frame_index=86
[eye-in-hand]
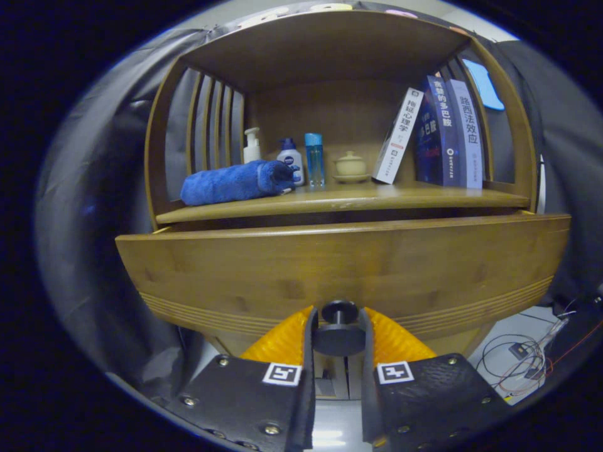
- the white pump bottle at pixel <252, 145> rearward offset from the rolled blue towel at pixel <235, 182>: 19.1 cm.
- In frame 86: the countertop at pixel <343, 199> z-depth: 20.1 cm.
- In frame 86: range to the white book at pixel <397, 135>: 32.1 cm.
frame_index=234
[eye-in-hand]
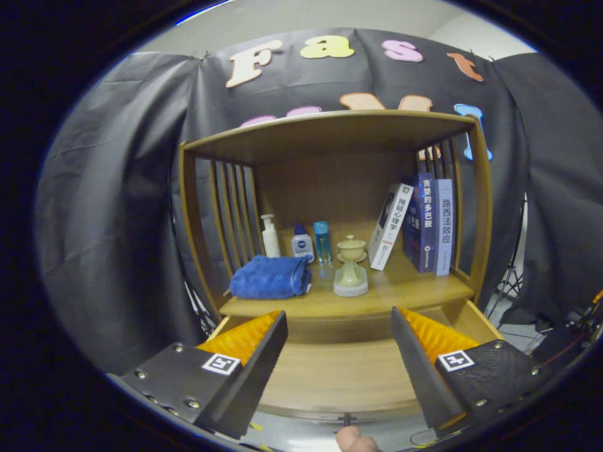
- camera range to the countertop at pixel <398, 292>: 36.4 cm.
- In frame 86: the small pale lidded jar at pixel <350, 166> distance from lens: 41.2 cm.
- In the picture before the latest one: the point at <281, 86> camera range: 47.6 cm.
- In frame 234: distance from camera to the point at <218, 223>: 44.6 cm.
